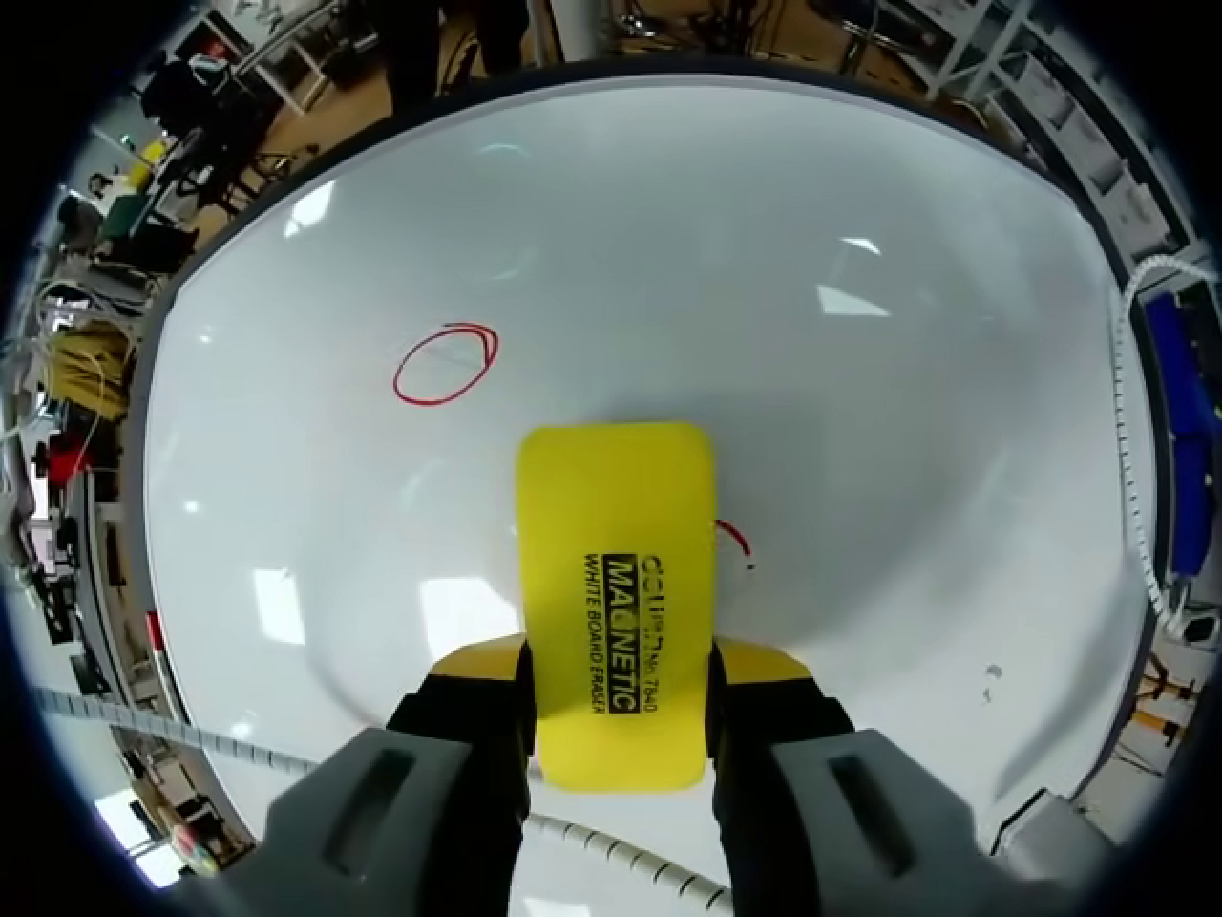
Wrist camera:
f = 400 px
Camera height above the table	12.4 cm
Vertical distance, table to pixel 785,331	0.0 cm
